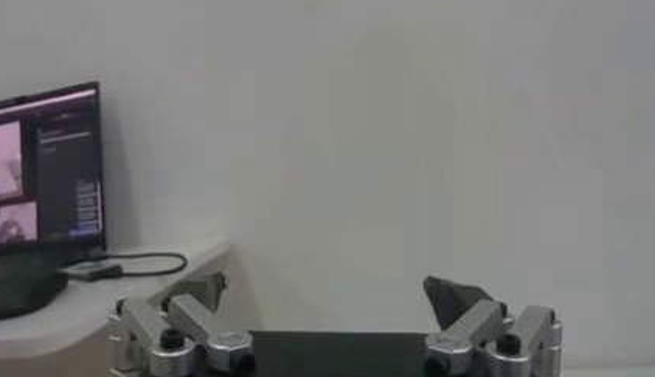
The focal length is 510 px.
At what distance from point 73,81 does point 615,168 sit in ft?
2.459

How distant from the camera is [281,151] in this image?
689 mm

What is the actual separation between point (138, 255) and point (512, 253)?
46.0cm

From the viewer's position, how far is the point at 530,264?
24.85 inches

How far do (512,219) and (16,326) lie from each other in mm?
537

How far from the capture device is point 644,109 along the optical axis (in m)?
0.596

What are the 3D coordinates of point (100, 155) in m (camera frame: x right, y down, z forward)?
(-0.327, -0.047, 0.718)

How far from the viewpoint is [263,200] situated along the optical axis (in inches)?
27.52

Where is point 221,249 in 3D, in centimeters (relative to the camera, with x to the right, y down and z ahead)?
(-14.3, 8.0, 68.5)

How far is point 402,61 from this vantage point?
650 millimetres

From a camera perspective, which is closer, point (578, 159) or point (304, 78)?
point (578, 159)

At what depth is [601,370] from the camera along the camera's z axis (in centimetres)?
61.2

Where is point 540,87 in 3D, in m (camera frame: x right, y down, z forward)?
(0.255, -0.121, 0.618)

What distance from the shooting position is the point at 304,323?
69.5cm

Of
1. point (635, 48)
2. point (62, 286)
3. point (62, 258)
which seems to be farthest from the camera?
point (62, 258)

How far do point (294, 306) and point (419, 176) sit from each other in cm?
24.2

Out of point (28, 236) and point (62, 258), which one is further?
point (28, 236)

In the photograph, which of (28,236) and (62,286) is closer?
(62,286)

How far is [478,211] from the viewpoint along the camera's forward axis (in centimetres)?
64.0

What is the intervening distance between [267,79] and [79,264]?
0.335m

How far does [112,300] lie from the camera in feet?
1.561

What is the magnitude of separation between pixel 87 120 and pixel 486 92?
551mm

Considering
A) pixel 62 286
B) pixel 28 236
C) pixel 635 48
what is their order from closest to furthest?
pixel 62 286 → pixel 635 48 → pixel 28 236
